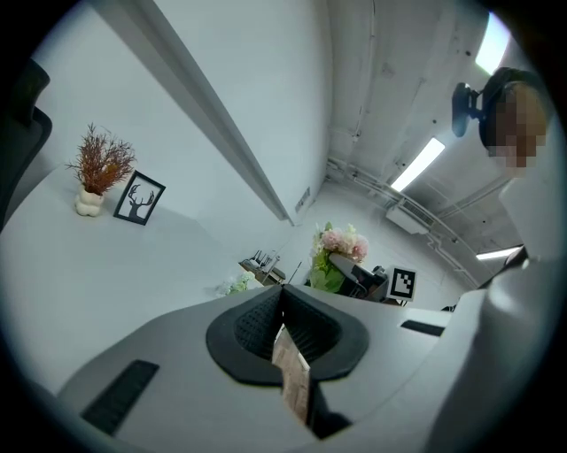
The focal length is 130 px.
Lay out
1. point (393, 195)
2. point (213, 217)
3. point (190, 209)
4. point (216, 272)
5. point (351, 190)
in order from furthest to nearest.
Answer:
point (351, 190)
point (393, 195)
point (213, 217)
point (190, 209)
point (216, 272)

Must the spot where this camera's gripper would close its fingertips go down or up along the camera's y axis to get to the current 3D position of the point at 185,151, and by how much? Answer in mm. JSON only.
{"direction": "up", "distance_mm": 498}

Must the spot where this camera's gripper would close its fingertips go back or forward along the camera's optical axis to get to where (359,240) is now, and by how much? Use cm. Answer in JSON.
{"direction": "forward", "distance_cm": 15.0}

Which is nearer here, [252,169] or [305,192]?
[252,169]

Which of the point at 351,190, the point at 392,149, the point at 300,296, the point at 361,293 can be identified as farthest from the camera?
the point at 351,190

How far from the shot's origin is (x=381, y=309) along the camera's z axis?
0.06 m

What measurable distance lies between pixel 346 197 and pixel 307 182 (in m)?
1.43

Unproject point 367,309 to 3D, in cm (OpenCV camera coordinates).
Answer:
(5.1, 5.2, 6.3)

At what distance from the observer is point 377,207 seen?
2.95 meters

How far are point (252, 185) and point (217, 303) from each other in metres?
1.45

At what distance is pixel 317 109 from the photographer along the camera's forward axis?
130.7 centimetres

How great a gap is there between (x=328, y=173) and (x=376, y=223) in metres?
1.73

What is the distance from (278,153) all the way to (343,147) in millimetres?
1666

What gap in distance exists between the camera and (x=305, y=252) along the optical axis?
9.867 feet

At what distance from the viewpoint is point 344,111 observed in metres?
1.52

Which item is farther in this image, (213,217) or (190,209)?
(213,217)

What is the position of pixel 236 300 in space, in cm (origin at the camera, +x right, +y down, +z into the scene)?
(-3.0, 5.3, 8.0)

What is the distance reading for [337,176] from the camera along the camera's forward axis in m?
3.02

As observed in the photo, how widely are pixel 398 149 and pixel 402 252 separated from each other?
7.689ft

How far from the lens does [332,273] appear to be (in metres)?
0.27

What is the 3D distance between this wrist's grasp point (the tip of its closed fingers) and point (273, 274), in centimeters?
273.8

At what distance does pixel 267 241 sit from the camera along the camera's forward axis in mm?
2700

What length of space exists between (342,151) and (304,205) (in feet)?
4.51

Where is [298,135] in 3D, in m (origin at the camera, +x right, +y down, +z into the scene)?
(0.183, -0.972, 1.332)

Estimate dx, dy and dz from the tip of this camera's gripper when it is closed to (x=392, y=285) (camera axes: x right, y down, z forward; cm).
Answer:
(19.4, 6.1, 7.8)

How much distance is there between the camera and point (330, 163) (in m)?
2.73
